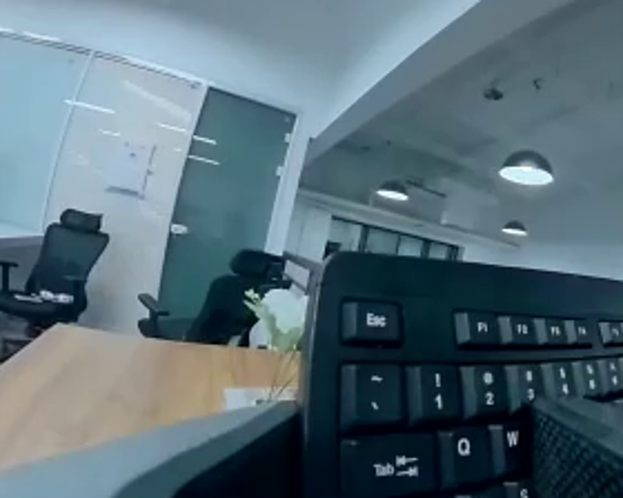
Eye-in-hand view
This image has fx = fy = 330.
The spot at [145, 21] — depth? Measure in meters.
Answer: Maybe 2.965 m.
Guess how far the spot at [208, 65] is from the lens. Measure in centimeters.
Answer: I'd estimate 314.9 cm.
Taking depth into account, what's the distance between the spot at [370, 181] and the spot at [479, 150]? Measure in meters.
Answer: It's about 2.345 m.
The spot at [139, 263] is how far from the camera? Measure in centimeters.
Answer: I'd estimate 311.7 cm.
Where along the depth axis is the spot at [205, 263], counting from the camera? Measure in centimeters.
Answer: I'd say 328.7 cm.
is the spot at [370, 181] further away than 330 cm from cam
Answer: yes
